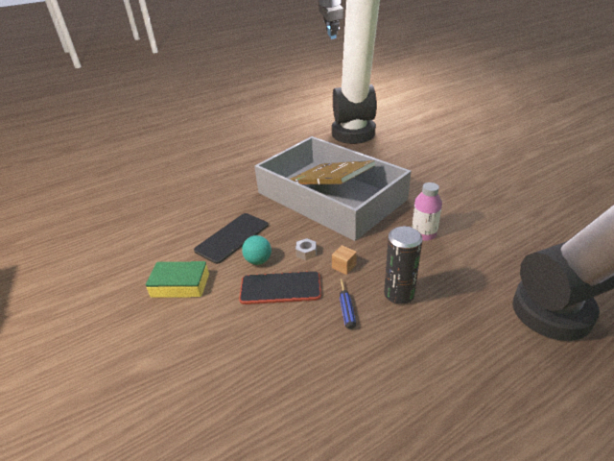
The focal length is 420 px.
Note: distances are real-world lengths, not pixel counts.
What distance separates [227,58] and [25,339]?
65.73 inches

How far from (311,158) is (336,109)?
7.35 inches

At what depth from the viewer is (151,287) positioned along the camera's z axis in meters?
0.753

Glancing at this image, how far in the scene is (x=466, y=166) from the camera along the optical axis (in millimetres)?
1082

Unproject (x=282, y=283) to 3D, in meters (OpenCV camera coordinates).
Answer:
(-0.045, 0.097, 0.767)

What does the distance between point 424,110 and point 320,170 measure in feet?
1.907

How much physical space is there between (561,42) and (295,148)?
1.610 meters

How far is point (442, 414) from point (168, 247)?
0.610 metres

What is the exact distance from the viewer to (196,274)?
0.764m

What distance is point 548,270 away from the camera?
0.608 metres

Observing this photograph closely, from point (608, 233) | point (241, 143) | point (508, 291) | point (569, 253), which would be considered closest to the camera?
point (608, 233)

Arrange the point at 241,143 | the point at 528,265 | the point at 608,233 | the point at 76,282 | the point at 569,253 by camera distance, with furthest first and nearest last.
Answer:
the point at 241,143
the point at 76,282
the point at 528,265
the point at 569,253
the point at 608,233

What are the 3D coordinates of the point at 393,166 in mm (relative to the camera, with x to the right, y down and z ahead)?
(197, -145, 953)

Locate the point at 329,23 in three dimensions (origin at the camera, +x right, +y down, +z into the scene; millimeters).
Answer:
(73, -666, 1354)

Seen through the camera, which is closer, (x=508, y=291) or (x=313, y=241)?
(x=508, y=291)

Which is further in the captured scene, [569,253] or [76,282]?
[76,282]

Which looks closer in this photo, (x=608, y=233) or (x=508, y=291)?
(x=608, y=233)

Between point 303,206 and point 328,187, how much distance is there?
12.6 centimetres

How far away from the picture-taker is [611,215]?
519mm

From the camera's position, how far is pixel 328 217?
890 mm

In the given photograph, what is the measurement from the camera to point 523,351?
2.081 feet

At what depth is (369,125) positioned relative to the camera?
123.4 cm

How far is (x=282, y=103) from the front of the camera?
151.2 centimetres
